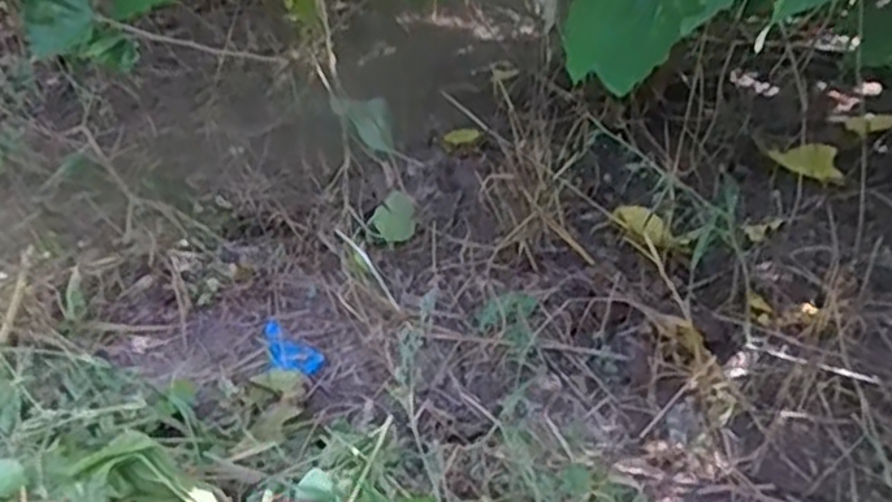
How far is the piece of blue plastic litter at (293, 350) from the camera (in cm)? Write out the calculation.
Opposite edges: (264, 327), (321, 367)
Physical span ~ 10.6 cm
Span in pixels = sqrt((321 - 264)**2 + (367 - 327)**2) = 70 px
Focal length ~ 840 px
Distance from the camera = focal length * physical span / span in pixels = 840 * 10.6 / 70 = 127.2 cm
